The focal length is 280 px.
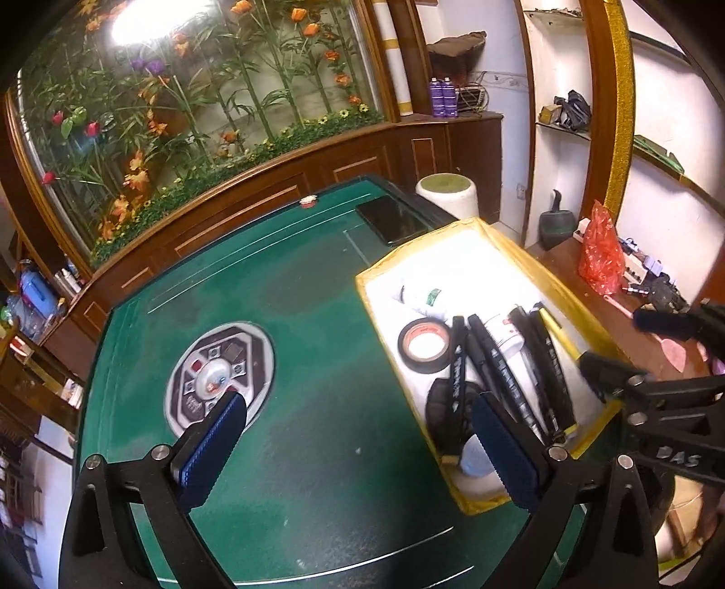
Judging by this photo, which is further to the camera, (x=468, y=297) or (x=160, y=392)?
(x=160, y=392)

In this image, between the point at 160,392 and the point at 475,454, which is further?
the point at 160,392

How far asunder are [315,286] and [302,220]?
0.734ft

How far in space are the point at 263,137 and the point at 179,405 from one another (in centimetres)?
121.4

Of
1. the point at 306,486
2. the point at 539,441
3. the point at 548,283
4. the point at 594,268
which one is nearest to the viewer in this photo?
the point at 539,441

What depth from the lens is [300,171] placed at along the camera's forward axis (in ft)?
3.765

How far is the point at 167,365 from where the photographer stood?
37.1 centimetres

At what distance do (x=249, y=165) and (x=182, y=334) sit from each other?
3.266 feet

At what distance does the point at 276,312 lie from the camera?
1.271 ft

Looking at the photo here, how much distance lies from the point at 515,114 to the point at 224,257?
150.5 centimetres

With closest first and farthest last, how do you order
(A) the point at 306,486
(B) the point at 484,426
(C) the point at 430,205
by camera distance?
(B) the point at 484,426, (A) the point at 306,486, (C) the point at 430,205

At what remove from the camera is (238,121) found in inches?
37.75

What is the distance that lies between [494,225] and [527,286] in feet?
5.137

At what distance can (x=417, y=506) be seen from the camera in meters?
0.191

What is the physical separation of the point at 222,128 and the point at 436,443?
4.531 ft

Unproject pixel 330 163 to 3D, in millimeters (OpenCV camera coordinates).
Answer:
(-133, -705, 1176)

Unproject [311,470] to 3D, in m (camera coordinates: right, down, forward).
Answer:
(-0.045, 0.150, 0.233)

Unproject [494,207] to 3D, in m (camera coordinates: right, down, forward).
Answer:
(0.852, -0.658, 1.507)

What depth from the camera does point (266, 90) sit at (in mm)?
909

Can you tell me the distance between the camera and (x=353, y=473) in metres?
0.224

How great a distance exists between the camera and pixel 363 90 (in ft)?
3.437

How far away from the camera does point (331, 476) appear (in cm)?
22.6

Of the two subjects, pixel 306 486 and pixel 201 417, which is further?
pixel 201 417
